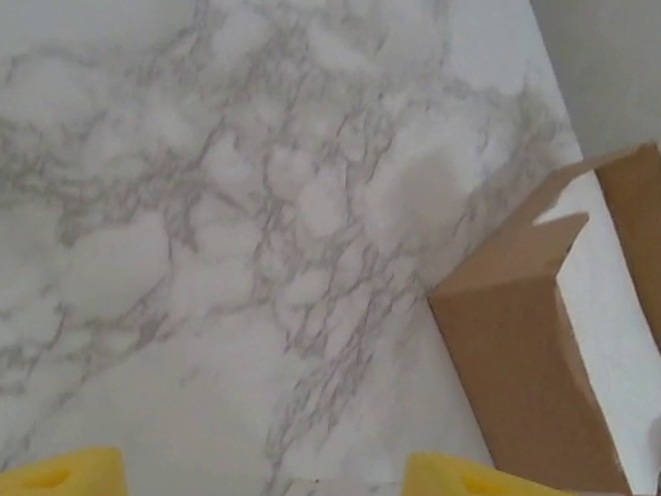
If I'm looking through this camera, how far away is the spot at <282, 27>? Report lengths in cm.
Maybe 24.7 cm.
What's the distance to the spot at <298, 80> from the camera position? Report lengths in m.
It's roughly 0.247 m from the lens.
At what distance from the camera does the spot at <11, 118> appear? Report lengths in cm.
15.4 cm, roughly.
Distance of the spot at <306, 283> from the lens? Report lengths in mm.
It's 225 mm away.
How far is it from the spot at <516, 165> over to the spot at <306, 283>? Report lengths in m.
Approximately 0.211 m.
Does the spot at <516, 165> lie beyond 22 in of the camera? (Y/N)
N
